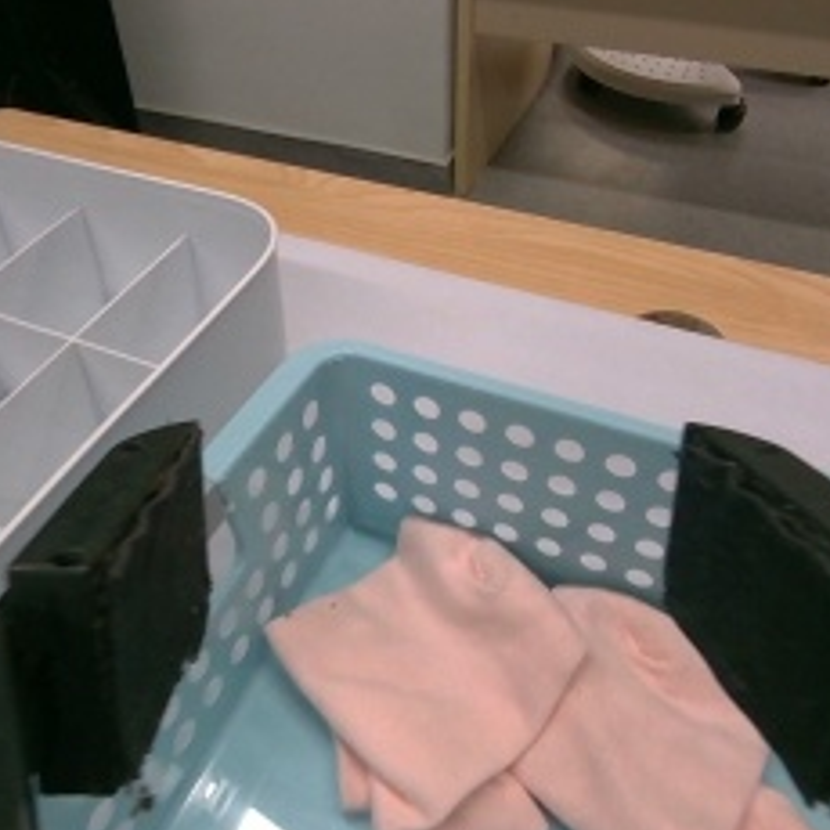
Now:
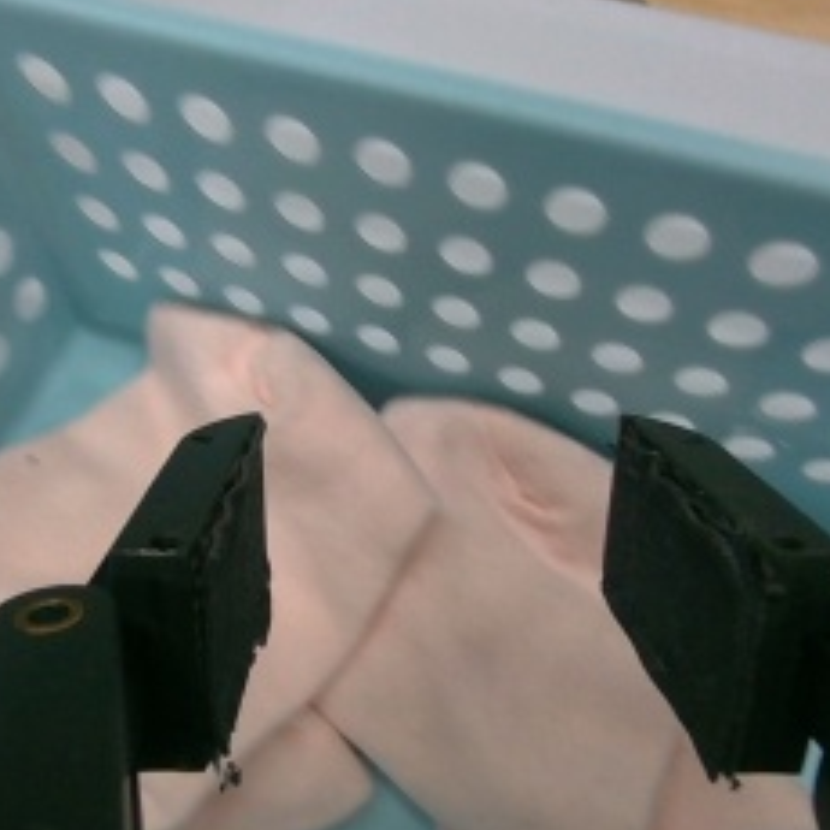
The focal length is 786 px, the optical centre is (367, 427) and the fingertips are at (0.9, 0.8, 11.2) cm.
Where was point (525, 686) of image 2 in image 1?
[648, 763]
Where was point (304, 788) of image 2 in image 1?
[506, 821]
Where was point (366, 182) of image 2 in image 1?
[557, 459]
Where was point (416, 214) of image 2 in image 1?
[584, 477]
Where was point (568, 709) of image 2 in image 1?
[675, 777]
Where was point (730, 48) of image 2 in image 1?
[777, 368]
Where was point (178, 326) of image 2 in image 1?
[424, 531]
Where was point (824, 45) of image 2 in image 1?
out of view
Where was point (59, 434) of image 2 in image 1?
[344, 592]
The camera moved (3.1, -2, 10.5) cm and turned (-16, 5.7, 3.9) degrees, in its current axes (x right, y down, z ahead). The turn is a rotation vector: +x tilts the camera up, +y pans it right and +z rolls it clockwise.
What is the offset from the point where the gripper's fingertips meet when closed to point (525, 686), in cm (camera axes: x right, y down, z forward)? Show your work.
In image 1: (648, 763)
Lens distortion: small
Corrected for the turn = (648, 763) rotated by (16, -5.7, -3.9) degrees = (559, 505)
Parallax in y = 505 - 686 = -181 px
Pixels from centre = 505 - 427 = 78 px
Depth = (focal length · move down - pixels from centre · move ahead) / parallax = (786 · (-2) - 78 · 10.5) / (-181) = (-1572 - 819) / (-181) = -2391 / (-181) = 13.2 cm
Right of the camera = (x - centre x) · depth / focal length = (525 - 367) · 13.2 / 786 = 2.7 cm
Down from the camera = (y - centre y) · depth / focal length = (686 - 427) · 13.2 / 786 = 4.3 cm
Offset = (right, down, depth) - fingertips = (2.7, 4.3, 13.2) - (0.9, 0.8, 11.2) = (1.8, 3.5, 2.0) cm
Between the fingers? no
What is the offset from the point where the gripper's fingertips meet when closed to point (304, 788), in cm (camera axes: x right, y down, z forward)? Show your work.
In image 1: (506, 821)
Lens distortion: small
Corrected for the turn = (506, 821) rotated by (16, -5.7, -3.9) degrees = (434, 565)
Parallax in y = 565 - 788 = -223 px
Pixels from centre = 565 - 427 = 138 px
Depth = (focal length · move down - pixels from centre · move ahead) / parallax = (786 · (-2) - 138 · 10.5) / (-223) = (-1572 - 1449) / (-223) = -3021 / (-223) = 13.5 cm
Right of the camera = (x - centre x) · depth / focal length = (304 - 367) · 13.5 / 786 = -1.1 cm
Down from the camera = (y - centre y) · depth / focal length = (788 - 427) · 13.5 / 786 = 6.2 cm
Offset = (right, down, depth) - fingertips = (-1.1, 6.2, 13.5) - (0.9, 0.8, 11.2) = (-2.0, 5.4, 2.3) cm
Between the fingers? no
